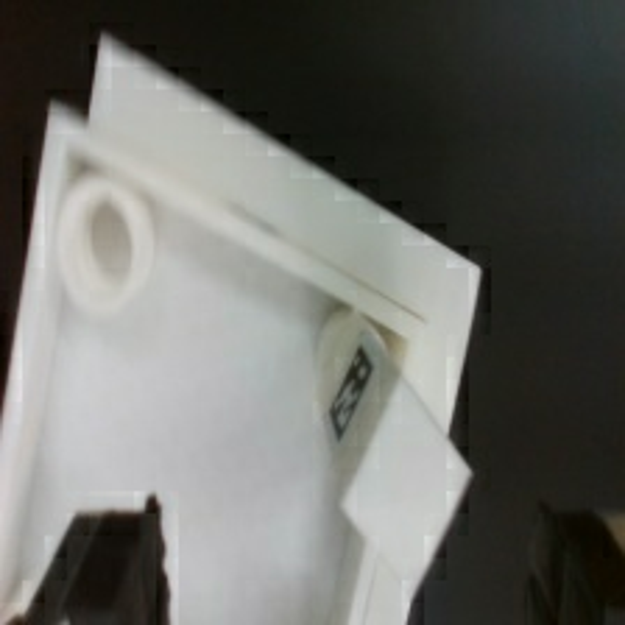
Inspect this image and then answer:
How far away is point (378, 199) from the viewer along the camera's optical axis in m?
0.224

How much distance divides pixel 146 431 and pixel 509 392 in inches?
7.51

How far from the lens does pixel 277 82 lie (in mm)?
213

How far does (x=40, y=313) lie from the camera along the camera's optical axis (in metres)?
0.185

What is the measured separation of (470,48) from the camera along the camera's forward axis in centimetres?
22.3

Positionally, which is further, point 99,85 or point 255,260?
point 255,260

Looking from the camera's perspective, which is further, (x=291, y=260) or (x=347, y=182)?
(x=347, y=182)

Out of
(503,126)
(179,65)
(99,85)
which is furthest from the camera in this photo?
(503,126)

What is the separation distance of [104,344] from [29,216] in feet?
0.153

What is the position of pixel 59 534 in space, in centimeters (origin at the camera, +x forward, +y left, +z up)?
(21.7, 12.6, -6.3)

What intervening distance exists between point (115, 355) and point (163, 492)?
0.045 meters

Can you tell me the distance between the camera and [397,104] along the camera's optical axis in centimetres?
22.1

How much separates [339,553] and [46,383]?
0.152 meters

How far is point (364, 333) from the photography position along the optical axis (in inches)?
7.06

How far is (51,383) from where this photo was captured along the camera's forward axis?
210mm

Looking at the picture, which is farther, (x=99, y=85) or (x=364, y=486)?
(x=99, y=85)

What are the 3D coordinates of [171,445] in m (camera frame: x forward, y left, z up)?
(0.220, 0.073, -0.039)

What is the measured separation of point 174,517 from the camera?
224 millimetres

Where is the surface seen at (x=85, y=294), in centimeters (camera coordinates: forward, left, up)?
(19.1, 10.0, 0.3)

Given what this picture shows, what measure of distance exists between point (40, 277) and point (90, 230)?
0.87 inches

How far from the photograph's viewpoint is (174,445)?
22.0 cm

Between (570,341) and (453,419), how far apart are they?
0.228 feet

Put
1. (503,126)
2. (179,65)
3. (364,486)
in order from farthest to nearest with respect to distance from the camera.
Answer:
1. (503,126)
2. (179,65)
3. (364,486)
